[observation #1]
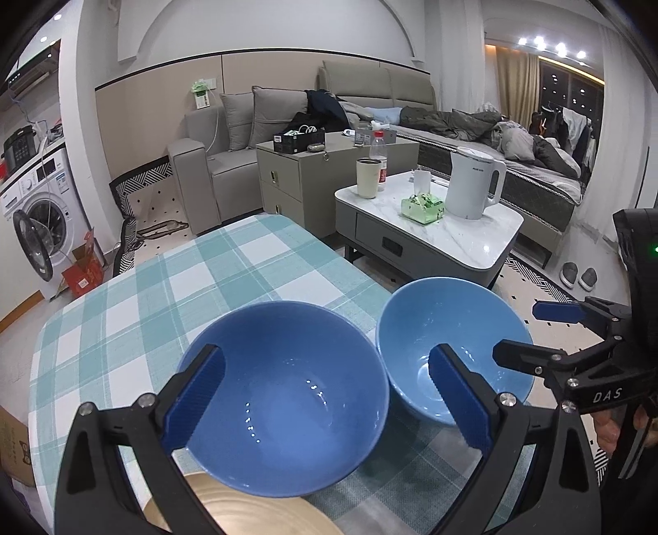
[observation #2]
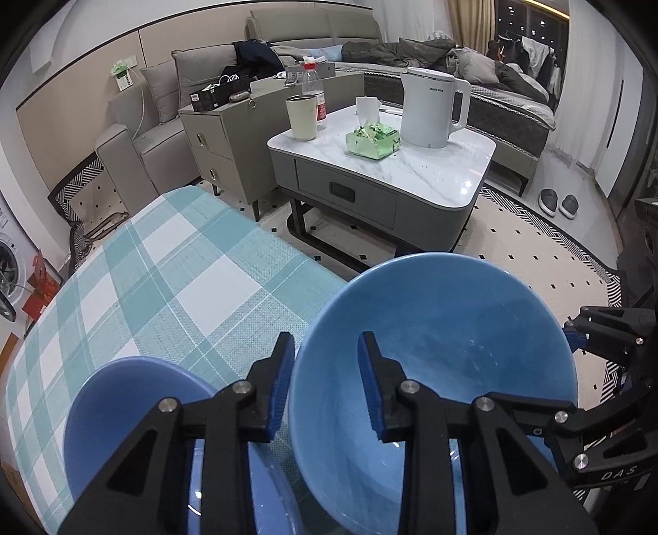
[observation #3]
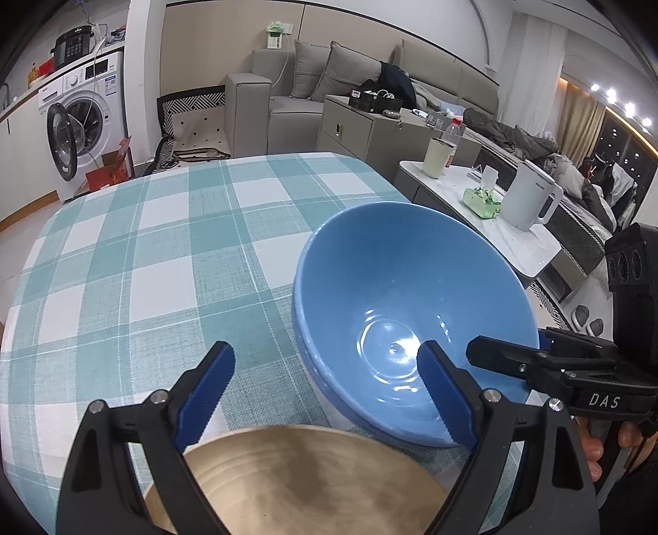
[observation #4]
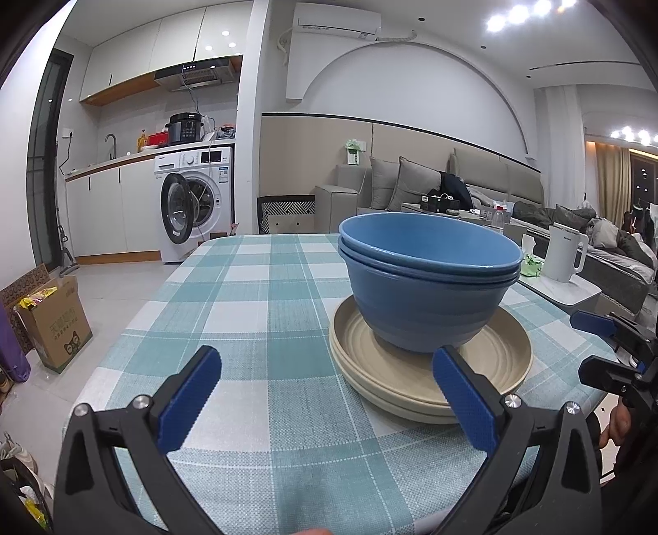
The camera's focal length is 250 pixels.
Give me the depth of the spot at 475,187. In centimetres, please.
231.3
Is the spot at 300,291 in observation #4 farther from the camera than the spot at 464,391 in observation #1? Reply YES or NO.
YES
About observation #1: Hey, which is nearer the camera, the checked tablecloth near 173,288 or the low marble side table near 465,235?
checked tablecloth
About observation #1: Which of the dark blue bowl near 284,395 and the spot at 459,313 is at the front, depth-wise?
dark blue bowl near 284,395
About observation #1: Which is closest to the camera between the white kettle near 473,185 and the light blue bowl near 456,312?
light blue bowl
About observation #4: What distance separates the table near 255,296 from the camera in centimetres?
35.1
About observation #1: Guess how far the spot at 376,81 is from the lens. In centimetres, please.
207.9
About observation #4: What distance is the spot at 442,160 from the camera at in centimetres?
230.3
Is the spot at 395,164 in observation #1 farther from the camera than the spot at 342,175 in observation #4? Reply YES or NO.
NO
